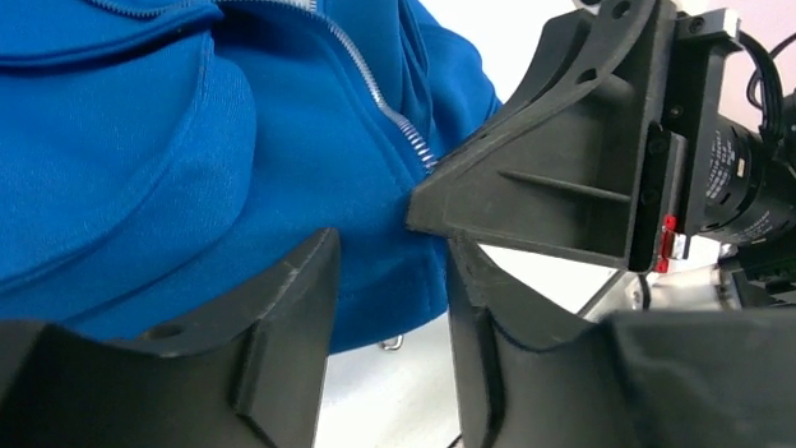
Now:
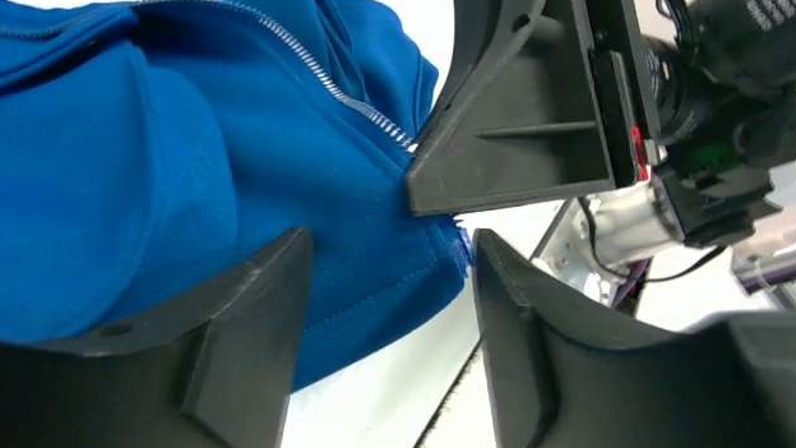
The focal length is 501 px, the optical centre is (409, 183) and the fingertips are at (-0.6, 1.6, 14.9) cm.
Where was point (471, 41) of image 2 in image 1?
[539, 77]
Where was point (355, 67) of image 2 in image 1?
[427, 91]
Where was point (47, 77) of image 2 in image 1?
[136, 54]
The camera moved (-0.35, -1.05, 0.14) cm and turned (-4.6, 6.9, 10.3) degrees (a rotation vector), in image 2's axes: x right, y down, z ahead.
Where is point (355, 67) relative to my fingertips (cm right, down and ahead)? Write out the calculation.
Match in image 1: (427, 91)
Lens distortion: small
Without the rotation = (427, 91) rotated by (4.6, -6.9, -10.3) degrees = (346, 52)
Shift in y = 52 - 67 = -15 px
Pixels from centre = 52 - 183 = -131 px
Depth = (focal length × move down - pixels from centre × move ahead) / shift = (501 × (-1.05) - (-131) × 0.14) / (-15) = (-526.05 - (-18.34)) / (-15) = -507.71 / (-15) = 33.8 cm
Right of the camera = (x - centre x) × depth / focal length = (355 - 409) × 33.8 / 501 = -3.6 cm
Down from the camera = (y - centre y) × depth / focal length = (67 - 183) × 33.8 / 501 = -7.8 cm
From the fingertips = (right, down, depth) - fingertips = (-3.6, -7.8, 33.8) - (-0.6, 1.6, 14.9) = (-3.0, -9.4, 18.9) cm
Between the fingers? no
